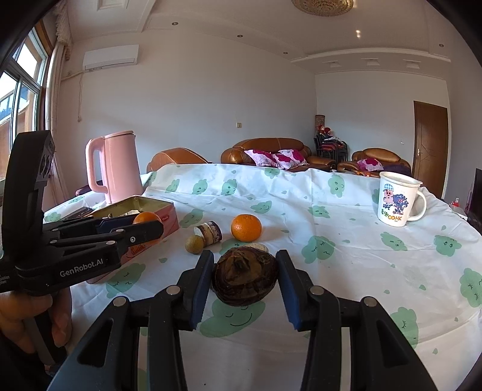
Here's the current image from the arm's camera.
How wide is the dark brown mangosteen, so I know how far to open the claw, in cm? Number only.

3.8

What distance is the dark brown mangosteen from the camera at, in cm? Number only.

9.7

